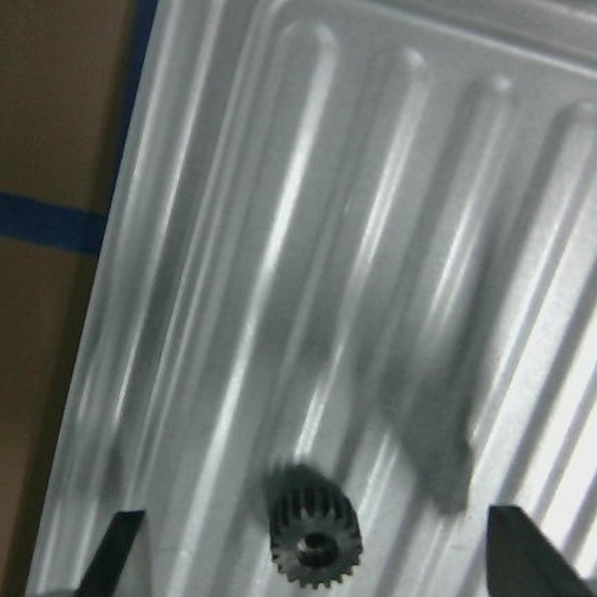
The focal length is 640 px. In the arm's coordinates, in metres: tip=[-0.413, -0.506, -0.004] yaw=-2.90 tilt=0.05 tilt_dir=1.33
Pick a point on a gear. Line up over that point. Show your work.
Gear: pixel (315, 531)
Going straight down, the gripper lands at: (314, 531)
Error right in the image ≈ -0.001 m
Error up in the image ≈ 0.006 m
Image right, in the arm's axes = (cos(yaw), sin(yaw)) = (cos(-2.90), sin(-2.90)) = (-0.971, -0.239)
Image up, in the arm's axes = (-sin(yaw), cos(yaw)) = (0.239, -0.971)
Move = error right * image right + error up * image up = -0.001 * (-0.971, -0.239) + 0.006 * (0.239, -0.971) = (0.002, -0.006) m
Goal = tip + move = (-0.413, -0.506) + (0.002, -0.006) = (-0.411, -0.512) m
Length of the move = sqrt(0.002^2 + (-0.006)^2) = 0.006 m
Already lined up (within 0.02 m)? 0.006 < 0.02, so yes
